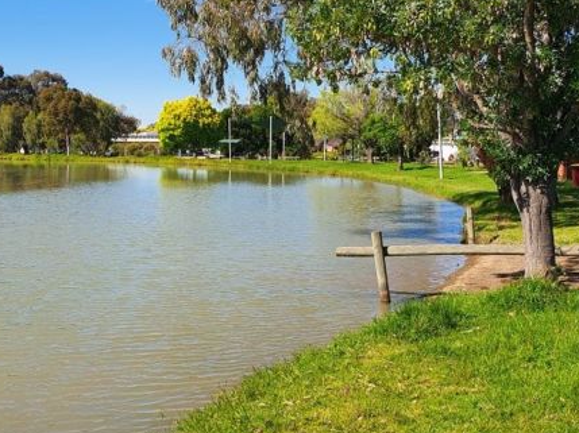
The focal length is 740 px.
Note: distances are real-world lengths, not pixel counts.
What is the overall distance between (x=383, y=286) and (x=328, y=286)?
232 centimetres

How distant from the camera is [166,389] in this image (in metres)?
7.67

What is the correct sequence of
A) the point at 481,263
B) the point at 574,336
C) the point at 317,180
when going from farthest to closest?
1. the point at 317,180
2. the point at 481,263
3. the point at 574,336

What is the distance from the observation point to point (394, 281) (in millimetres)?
13889

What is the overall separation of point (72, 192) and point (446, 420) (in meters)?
38.0

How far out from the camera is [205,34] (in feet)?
59.2

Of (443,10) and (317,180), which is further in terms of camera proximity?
(317,180)

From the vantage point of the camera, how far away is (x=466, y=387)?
19.8ft

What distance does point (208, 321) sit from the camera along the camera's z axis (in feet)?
35.4

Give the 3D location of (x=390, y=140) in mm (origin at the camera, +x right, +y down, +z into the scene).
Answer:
(8609, -6482, 63088)

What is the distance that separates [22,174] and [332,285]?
53976mm

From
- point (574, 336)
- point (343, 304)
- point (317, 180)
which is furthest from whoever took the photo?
point (317, 180)

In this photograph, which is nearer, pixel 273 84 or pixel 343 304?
pixel 343 304

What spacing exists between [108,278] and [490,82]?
869 cm

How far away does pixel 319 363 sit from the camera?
7.32m

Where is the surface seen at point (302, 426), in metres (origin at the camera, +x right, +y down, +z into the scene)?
(0.10, 1.55, 5.55)

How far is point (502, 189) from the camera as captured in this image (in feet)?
75.5

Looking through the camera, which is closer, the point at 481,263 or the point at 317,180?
the point at 481,263

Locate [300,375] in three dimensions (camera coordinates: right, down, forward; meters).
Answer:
(0.10, 1.47, 6.96)

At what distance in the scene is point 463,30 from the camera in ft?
25.6

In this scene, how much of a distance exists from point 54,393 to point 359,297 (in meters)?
6.01

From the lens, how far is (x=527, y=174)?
9496 millimetres

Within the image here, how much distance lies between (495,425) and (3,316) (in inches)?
333
